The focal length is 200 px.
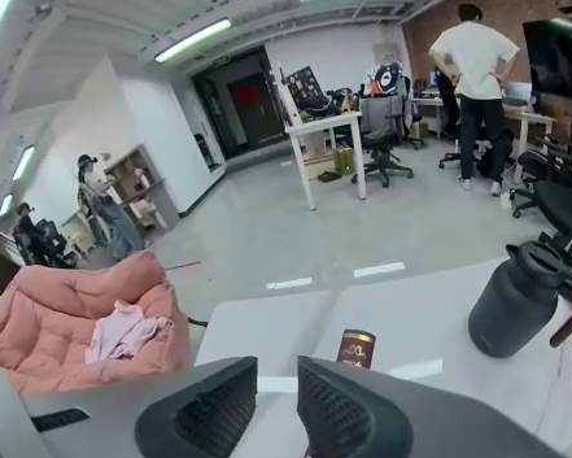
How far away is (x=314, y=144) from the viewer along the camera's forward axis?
2.687 meters

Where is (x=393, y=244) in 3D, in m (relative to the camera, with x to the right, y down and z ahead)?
(0.743, 0.089, 1.275)

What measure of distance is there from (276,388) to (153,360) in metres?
0.390

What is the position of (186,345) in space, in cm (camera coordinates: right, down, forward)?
(-35.6, 40.6, 56.6)

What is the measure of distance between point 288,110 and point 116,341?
187.3 centimetres

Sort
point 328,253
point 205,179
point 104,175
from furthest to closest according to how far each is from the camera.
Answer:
point 205,179 > point 104,175 > point 328,253

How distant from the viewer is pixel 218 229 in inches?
90.58

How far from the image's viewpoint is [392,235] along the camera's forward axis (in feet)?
4.447

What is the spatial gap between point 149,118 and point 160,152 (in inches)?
24.42

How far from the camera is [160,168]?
284.5cm

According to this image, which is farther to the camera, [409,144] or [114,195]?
[409,144]

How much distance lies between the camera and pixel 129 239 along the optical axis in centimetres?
247.4

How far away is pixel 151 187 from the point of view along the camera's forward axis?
2632 millimetres

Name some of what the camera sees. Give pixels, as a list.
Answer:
- book (356, 348)

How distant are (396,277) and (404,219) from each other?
2.067ft

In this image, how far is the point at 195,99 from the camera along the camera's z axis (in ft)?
14.759

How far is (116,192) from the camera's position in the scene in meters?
2.839

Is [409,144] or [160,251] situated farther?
[409,144]
